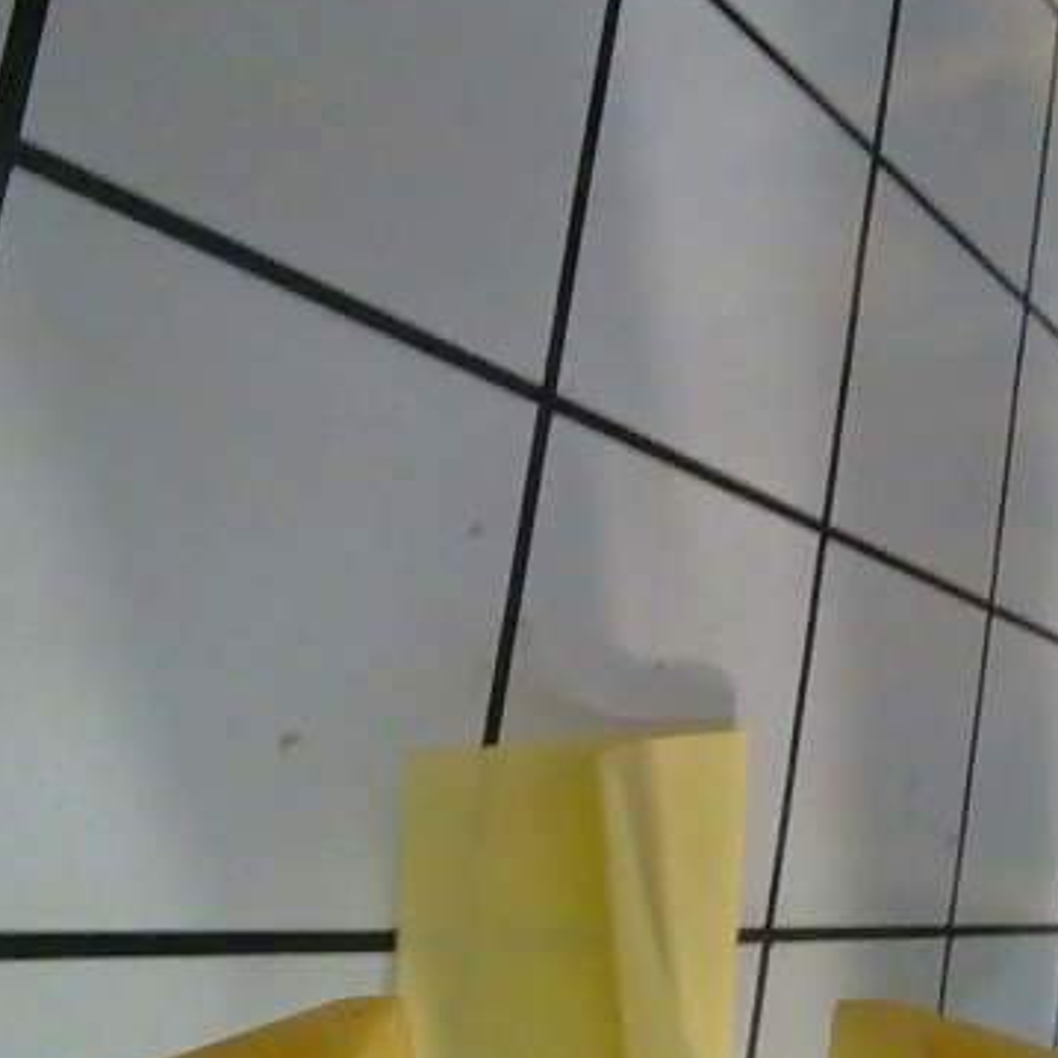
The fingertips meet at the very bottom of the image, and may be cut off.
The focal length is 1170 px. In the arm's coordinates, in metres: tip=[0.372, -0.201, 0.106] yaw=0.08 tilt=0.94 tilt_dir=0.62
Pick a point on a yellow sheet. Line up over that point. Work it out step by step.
Yellow sheet: at (567, 870)
Going straight down, the gripper lands at: (74, 866)
Gap right in the picture ≈ 0.094 m
Gap up in the picture ≈ -0.017 m
Picture right, in the arm's axes = (cos(yaw), sin(yaw)) = (cos(0.08), sin(0.08)) = (0.997, 0.080)
Picture up, in the arm's axes = (-sin(yaw), cos(yaw)) = (-0.080, 0.997)
Move = gap right · picture right + gap up · picture up = 0.094 · (0.997, 0.080) + (-0.017) · (-0.080, 0.997) = (0.095, -0.009) m
Goal = tip + move = (0.372, -0.201) + (0.095, -0.009) = (0.467, -0.210) m
Length of the move = √(0.095² + (-0.009)²) = 0.095 m
Lined up to begin with (within 0.02 m)? 0.095 ≥ 0.02, so no
